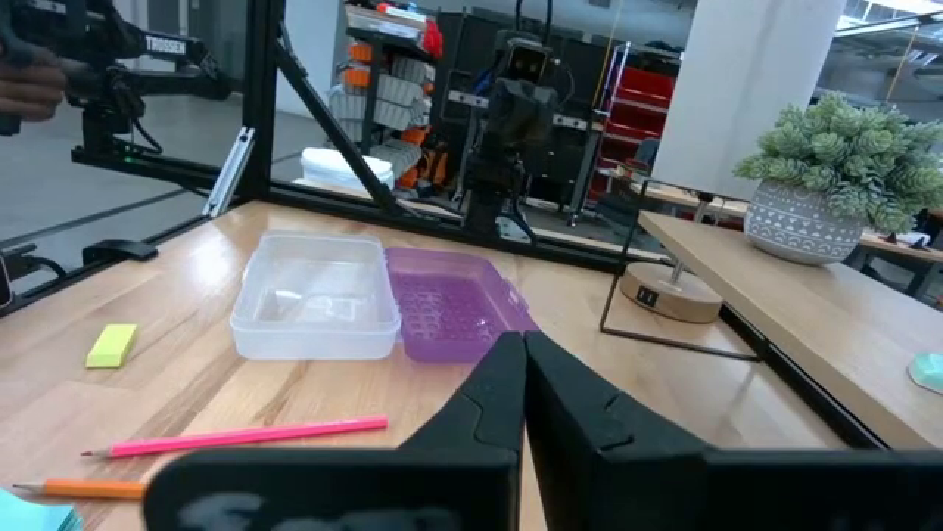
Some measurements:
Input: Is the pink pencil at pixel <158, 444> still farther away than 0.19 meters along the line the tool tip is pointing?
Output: No
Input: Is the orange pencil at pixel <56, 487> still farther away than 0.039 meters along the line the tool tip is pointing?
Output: Yes
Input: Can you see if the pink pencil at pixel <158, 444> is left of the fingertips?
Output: Yes
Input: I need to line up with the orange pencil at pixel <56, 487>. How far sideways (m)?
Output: Left 0.22 meters
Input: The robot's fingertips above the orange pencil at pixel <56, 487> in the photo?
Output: Yes
